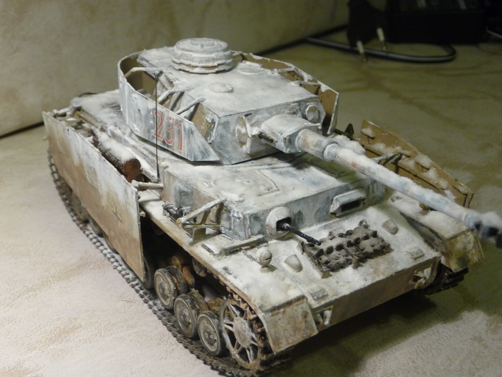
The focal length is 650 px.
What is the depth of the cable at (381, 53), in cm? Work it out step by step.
Opposite edges: (310, 43), (456, 52)
True size ~ 11.6 cm
Size in pixels = sqrt((456 - 310)**2 + (52 - 43)**2) = 146 px
Distance from the camera = focal length * true size / size in pixels = 650 * 11.6 / 146 = 51.6 cm
